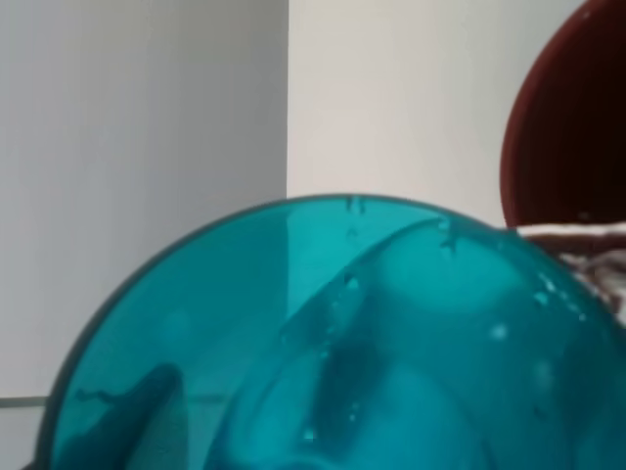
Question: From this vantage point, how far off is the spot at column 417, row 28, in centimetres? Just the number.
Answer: 28.3

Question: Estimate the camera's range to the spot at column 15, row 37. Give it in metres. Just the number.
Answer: 0.305

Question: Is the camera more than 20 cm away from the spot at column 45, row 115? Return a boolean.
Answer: true

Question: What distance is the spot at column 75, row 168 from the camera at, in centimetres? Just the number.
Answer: 32.8

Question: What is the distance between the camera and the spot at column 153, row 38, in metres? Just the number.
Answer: 0.354

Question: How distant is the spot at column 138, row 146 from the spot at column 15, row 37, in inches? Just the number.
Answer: 3.3

